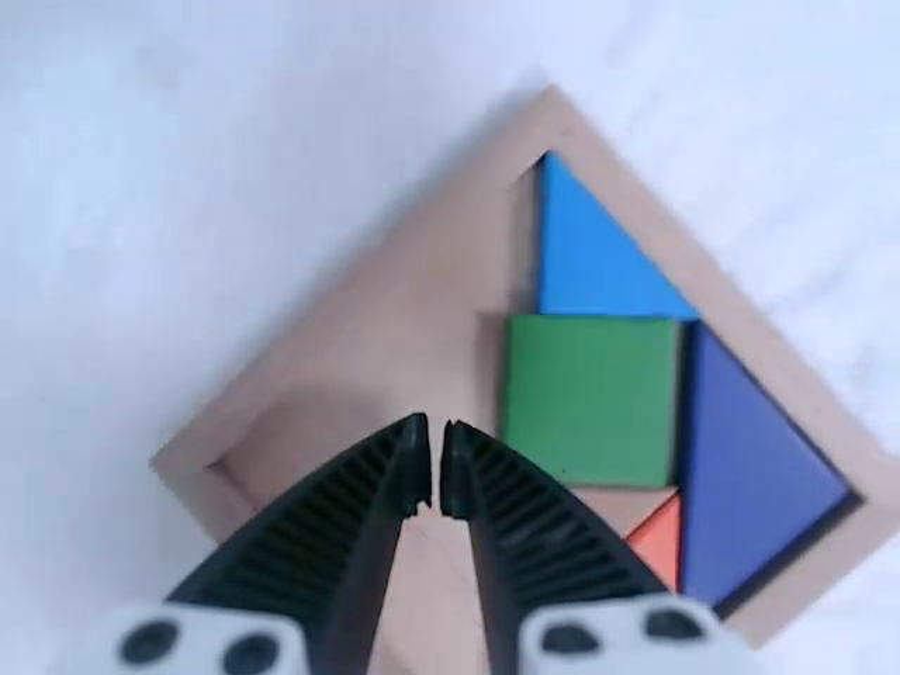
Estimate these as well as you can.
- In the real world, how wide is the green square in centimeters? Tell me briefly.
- About 3.5 cm.
